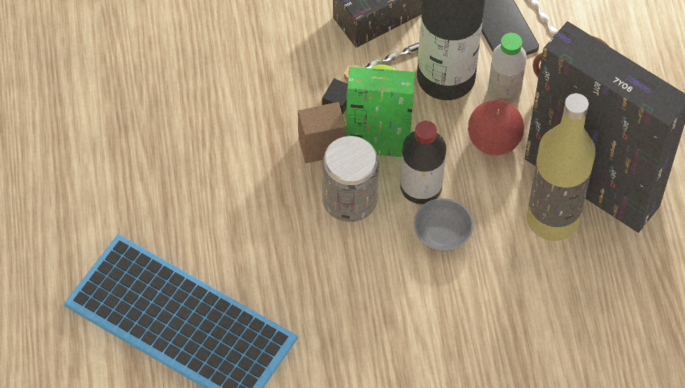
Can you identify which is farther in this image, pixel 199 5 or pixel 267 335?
pixel 199 5

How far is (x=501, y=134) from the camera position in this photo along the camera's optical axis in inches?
108.68

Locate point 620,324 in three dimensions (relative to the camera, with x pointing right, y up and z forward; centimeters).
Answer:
(38.6, -18.1, 268.3)

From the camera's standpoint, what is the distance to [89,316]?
8.752ft

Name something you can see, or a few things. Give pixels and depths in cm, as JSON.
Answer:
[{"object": "bottle", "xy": [507, 69], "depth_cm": 278.6}]

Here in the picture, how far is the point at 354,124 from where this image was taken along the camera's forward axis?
2.749 m

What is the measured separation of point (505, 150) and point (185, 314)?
51.7 cm

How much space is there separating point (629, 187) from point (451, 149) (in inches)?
11.16

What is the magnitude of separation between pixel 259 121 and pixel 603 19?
1.803ft

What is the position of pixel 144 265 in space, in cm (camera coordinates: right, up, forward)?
(-27.7, -10.0, 270.4)

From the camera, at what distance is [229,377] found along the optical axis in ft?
8.592

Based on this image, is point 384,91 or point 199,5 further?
point 199,5

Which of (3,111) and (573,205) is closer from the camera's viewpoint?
(573,205)

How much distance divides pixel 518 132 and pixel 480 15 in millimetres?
181

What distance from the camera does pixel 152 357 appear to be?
2.649 m

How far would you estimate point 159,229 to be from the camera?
2752 millimetres

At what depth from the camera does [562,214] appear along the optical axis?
105.62 inches

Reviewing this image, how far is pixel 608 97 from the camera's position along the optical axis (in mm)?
2552
